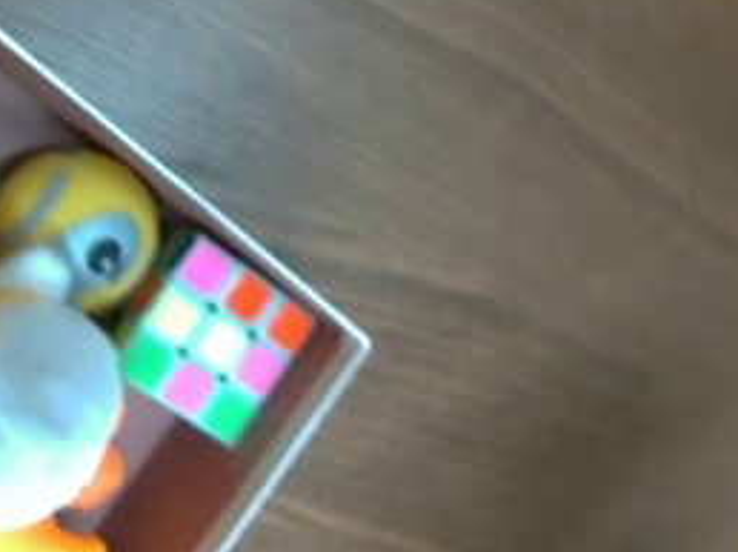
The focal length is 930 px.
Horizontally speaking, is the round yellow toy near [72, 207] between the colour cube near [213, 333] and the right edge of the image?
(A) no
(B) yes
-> A
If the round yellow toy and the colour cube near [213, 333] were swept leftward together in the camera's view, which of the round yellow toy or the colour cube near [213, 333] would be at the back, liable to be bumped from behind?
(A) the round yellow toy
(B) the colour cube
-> B
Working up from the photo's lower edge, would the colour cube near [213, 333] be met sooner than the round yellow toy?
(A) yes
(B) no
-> A
